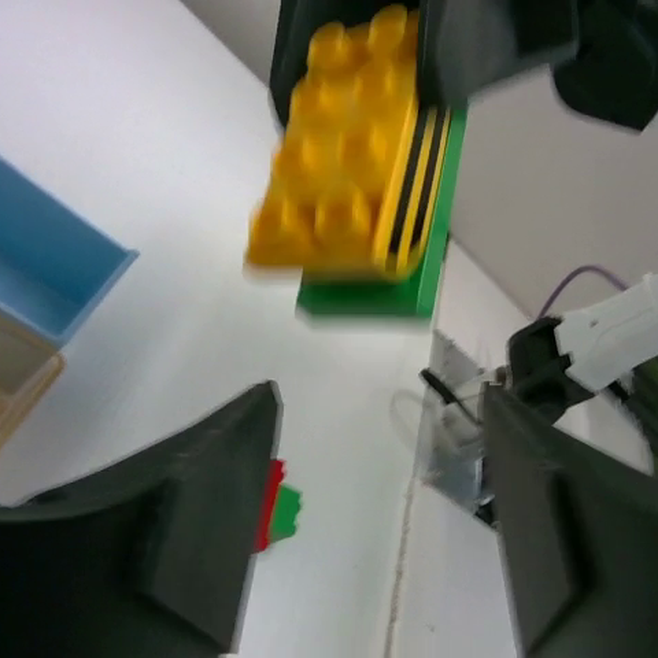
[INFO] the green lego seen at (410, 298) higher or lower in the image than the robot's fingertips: Higher
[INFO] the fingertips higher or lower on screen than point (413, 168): Lower
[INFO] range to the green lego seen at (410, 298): 0.12 meters
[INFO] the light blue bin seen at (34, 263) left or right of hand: Left
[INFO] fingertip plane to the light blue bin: 0.16 meters
